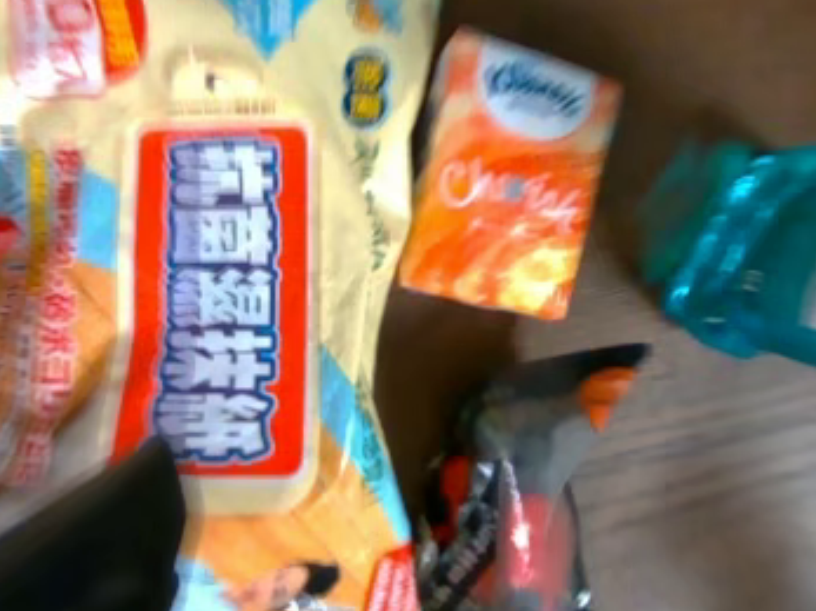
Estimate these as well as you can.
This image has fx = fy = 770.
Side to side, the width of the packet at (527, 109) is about 50mm.
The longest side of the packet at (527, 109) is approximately 75mm.
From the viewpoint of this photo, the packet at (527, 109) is 220mm away.
